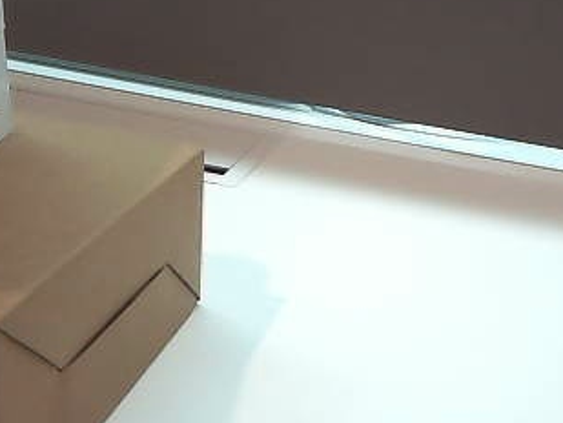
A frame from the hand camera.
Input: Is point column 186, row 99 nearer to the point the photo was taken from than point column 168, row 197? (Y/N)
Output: N
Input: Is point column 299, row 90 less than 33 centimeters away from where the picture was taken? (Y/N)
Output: N
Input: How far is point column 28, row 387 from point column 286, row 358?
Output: 15.3 centimeters
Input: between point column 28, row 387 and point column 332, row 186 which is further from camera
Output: point column 332, row 186
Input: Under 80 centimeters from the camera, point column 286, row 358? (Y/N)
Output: Y
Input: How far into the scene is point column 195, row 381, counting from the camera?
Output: 40.0 centimeters
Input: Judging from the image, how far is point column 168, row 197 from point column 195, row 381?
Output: 8.9 centimeters
